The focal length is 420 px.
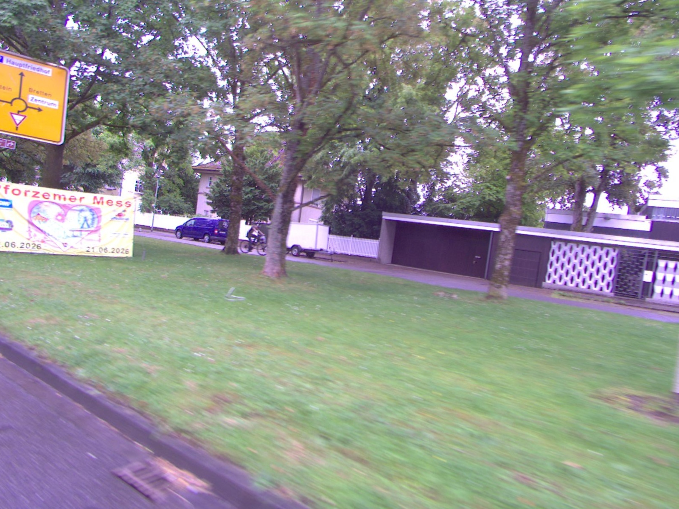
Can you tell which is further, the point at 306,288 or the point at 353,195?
the point at 353,195

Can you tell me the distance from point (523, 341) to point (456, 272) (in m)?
21.8

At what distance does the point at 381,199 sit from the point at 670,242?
1783 centimetres

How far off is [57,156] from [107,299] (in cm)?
1363

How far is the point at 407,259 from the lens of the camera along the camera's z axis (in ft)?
97.7

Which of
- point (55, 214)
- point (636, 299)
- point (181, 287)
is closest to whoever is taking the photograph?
point (181, 287)

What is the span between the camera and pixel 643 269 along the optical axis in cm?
2096

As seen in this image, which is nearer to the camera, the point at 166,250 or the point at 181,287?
the point at 181,287

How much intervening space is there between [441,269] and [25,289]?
80.1 feet

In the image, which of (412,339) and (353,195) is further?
(353,195)

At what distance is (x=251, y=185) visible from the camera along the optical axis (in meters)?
37.5

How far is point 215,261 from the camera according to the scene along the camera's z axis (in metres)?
14.7

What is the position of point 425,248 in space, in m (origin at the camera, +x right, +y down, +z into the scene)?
(6.05, -0.42, 29.14)

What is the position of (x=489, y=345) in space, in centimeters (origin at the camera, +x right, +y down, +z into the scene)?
(230, 134, 625)

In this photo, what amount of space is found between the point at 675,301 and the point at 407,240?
623 inches

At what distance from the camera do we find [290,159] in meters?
11.3

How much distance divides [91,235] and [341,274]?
782cm

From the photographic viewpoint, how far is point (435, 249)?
28722 millimetres

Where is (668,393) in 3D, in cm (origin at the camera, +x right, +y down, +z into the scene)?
(383, 156, 462)

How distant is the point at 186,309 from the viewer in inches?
275

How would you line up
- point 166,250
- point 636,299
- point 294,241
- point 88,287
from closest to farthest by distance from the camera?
point 88,287 < point 166,250 < point 636,299 < point 294,241

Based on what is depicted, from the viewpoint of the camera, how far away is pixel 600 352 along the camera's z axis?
21.4ft

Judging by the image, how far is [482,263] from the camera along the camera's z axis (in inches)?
1064
